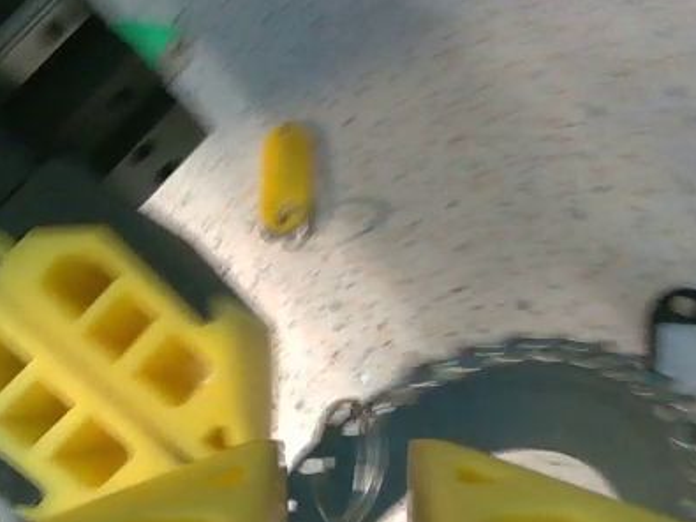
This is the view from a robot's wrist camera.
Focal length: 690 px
A horizontal line sweeps up the photo from the bottom edge. Which of the black key @ [684, 335] or the yellow key @ [284, 177] does it touch first?

The black key

With pixel columns counted from the left edge, is the black key @ [684, 335]'s column minus the centre column negative or positive?

Positive

Which side of the black key @ [684, 335], right or left, should a spoon go if it must sit between the black key @ [684, 335] and the yellow key @ [284, 177] in the picture?

Left

